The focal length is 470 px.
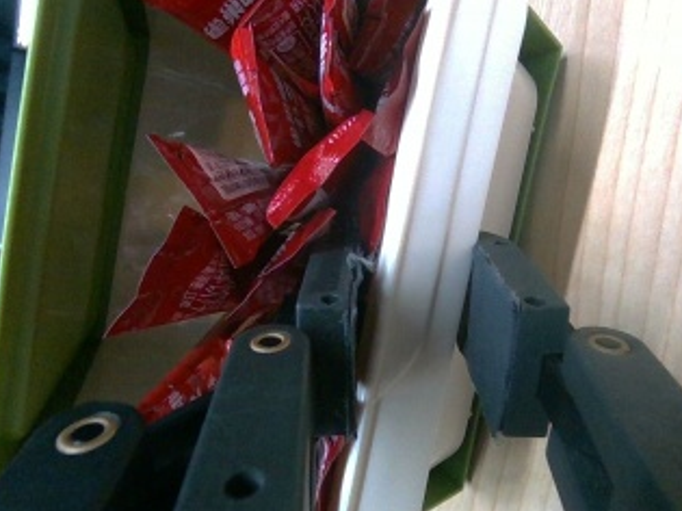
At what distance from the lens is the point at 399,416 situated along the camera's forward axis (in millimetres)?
87

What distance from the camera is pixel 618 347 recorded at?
0.221 ft

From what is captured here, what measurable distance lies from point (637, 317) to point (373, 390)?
0.221 feet

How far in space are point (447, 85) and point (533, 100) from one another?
0.069 meters

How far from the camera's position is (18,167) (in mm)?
98

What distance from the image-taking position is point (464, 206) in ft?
0.283

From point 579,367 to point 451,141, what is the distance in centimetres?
4.6

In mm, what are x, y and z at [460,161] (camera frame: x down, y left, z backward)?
(-18, -23, -89)

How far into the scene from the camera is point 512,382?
0.072 meters

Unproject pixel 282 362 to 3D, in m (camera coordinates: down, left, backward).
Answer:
(0.015, 0.008, -0.067)

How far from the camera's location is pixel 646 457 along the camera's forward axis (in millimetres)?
47

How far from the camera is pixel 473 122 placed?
3.54 inches

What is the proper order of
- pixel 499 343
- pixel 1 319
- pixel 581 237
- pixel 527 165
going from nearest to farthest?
pixel 499 343 → pixel 1 319 → pixel 581 237 → pixel 527 165

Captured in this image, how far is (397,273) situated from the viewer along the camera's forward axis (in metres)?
0.083

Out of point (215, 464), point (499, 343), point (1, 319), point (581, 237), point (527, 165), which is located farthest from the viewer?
point (527, 165)

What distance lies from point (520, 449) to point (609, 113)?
97 mm

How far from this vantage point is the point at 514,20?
0.280 ft

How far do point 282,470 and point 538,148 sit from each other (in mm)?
127

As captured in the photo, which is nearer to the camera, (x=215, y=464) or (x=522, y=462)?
(x=215, y=464)

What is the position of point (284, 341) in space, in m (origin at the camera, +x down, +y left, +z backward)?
(0.013, 0.008, -0.072)

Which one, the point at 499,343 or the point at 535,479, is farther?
the point at 535,479

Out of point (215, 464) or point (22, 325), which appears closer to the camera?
point (215, 464)

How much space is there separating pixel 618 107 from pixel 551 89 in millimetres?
25
